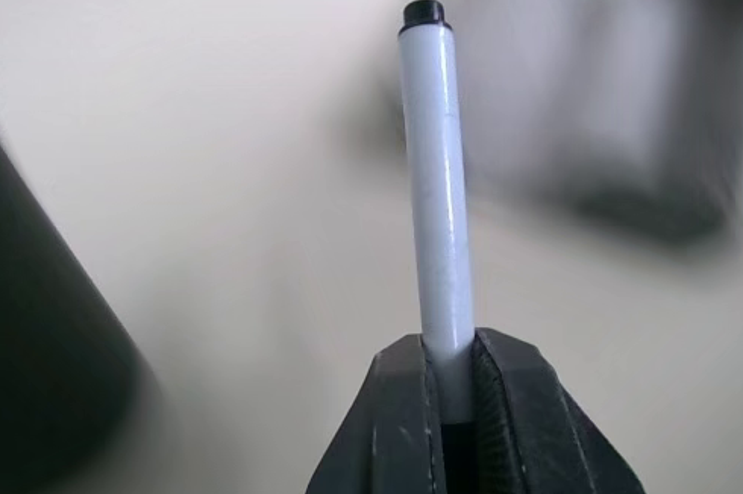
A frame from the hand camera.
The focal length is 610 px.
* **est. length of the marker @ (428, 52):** 64 mm
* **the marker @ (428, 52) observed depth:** 90 mm
